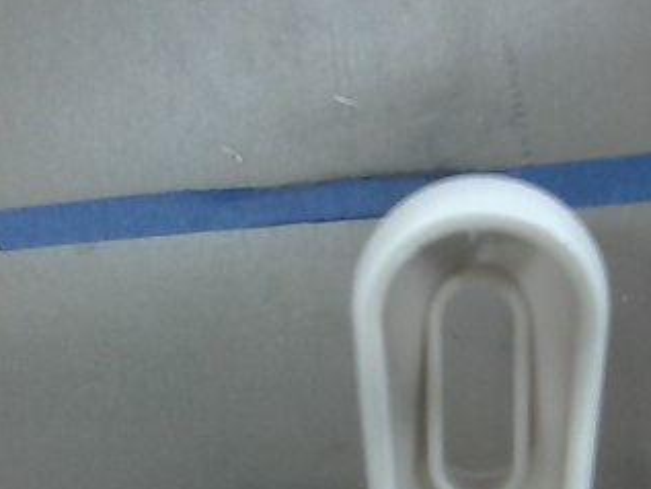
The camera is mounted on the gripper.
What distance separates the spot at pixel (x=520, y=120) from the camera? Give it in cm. 20.3 centimeters
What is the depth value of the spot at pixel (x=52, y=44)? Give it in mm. 235 millimeters
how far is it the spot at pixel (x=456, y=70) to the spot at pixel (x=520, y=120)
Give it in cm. 1.7 centimeters
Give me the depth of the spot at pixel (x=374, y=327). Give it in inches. 5.2 inches
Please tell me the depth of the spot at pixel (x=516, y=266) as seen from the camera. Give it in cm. 14.4 centimeters
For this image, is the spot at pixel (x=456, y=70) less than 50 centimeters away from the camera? Yes
